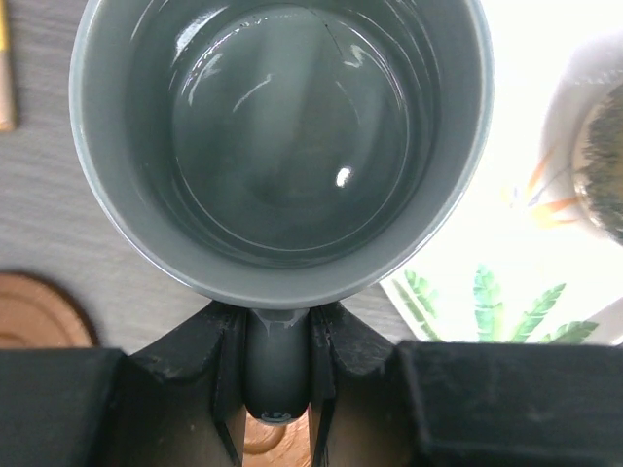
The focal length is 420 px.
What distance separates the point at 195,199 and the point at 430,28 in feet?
0.264

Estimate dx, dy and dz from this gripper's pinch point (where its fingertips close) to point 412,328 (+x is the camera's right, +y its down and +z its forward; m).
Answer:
(0.066, 0.032, 0.081)

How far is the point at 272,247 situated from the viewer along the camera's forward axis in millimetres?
133

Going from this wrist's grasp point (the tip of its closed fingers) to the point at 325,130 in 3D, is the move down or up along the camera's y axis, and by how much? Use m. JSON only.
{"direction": "up", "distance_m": 0.051}

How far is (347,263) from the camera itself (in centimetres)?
10.3

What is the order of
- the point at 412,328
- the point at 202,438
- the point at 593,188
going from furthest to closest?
the point at 412,328 → the point at 593,188 → the point at 202,438

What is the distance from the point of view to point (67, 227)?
0.235m

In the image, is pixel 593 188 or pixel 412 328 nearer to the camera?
pixel 593 188

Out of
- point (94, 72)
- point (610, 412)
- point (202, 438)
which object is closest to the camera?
point (610, 412)

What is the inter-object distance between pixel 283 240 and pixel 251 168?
2.5cm

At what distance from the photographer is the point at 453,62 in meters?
0.103

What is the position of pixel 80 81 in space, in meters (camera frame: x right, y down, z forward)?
(-0.049, -0.032, 0.086)

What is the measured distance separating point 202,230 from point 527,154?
0.641 ft

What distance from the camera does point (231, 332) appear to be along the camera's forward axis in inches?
3.65

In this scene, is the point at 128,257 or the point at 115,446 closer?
the point at 115,446

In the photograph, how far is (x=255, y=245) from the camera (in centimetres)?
13.1

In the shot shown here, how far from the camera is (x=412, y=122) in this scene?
4.94 inches

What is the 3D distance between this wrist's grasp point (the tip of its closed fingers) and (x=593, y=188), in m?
0.156

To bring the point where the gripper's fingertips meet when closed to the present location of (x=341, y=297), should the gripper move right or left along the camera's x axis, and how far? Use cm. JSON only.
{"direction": "right", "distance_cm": 1.9}

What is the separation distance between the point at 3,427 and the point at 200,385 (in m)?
0.024

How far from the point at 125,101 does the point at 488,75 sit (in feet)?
0.277

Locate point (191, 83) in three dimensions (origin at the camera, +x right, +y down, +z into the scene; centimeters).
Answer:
(-3.6, -4.5, 12.5)

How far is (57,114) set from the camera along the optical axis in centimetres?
23.0

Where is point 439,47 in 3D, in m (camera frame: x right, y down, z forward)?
(0.032, -0.047, 0.107)

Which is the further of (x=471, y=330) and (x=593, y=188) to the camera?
(x=471, y=330)

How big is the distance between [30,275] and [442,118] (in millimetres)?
242

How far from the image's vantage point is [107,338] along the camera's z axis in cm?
24.1
